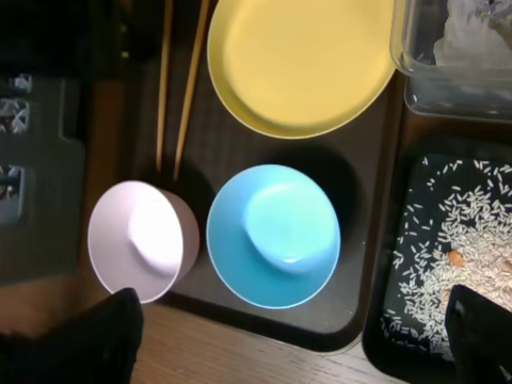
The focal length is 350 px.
Input: Do you know how far the fingertips are from the black tray at <346, 159> (centimetres)? Answer in JSON.
Output: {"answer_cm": 23.1}
Input: Do you know how far the fingertips are from the yellow plate at <301, 64> (centimetres)? Answer in JSON.
Output: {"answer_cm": 27.7}
